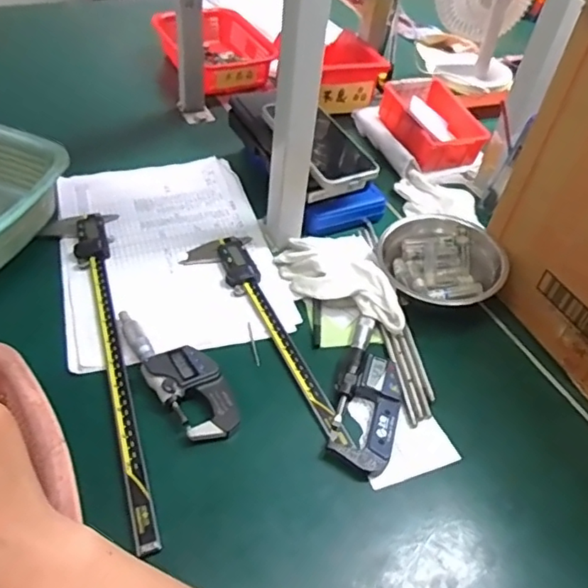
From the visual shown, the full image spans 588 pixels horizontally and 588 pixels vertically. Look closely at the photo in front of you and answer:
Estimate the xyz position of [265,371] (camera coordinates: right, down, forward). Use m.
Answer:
(-0.026, 0.070, 0.512)

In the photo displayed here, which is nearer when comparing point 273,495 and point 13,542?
point 13,542

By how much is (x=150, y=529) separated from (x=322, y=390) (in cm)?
17.9

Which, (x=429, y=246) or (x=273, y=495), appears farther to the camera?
(x=429, y=246)

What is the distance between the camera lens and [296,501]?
0.432 meters

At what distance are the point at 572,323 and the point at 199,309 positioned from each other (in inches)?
13.90

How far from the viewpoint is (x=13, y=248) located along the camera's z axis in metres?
0.551

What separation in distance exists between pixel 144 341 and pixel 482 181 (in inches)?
18.67

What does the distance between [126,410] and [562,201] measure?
1.379 ft

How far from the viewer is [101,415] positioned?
46.0cm

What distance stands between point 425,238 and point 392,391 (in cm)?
19.3

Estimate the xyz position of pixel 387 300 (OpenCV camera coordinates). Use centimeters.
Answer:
(9.0, 0.7, 54.4)

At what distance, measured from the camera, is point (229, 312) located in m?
0.556

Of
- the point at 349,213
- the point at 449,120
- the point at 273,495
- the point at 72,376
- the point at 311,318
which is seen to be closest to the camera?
the point at 273,495

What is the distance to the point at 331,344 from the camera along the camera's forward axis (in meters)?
0.540

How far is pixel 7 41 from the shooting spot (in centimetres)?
96.5

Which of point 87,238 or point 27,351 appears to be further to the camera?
point 87,238

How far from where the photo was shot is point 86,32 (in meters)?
1.089

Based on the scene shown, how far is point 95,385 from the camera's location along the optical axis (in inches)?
19.08

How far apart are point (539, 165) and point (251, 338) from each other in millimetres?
311

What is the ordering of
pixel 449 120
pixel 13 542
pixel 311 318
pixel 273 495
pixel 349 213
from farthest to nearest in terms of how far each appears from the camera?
1. pixel 449 120
2. pixel 349 213
3. pixel 311 318
4. pixel 273 495
5. pixel 13 542

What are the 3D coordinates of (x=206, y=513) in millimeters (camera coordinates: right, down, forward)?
(-64, 161, 413)

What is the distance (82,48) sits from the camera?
3.610ft
